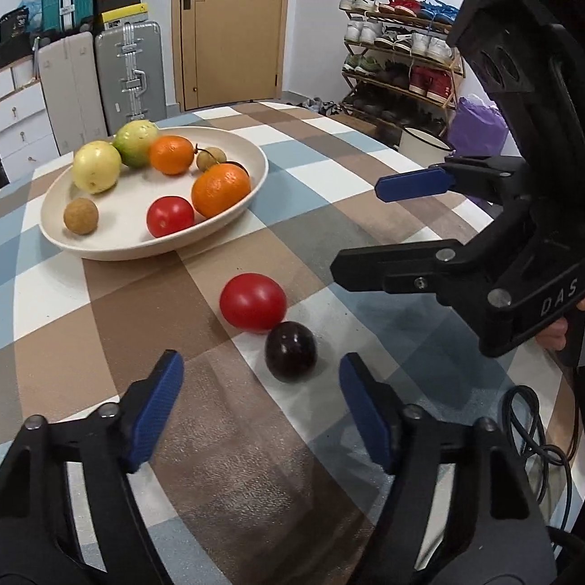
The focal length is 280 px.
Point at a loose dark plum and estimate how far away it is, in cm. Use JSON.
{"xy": [290, 351], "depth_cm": 14.3}
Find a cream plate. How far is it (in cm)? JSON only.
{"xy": [250, 149], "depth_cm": 28.1}
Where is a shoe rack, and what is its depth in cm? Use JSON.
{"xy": [398, 68], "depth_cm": 121.9}
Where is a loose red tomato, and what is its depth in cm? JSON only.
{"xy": [253, 302], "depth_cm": 15.5}
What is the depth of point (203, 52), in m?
1.705
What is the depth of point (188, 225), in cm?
20.4
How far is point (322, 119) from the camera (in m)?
0.469
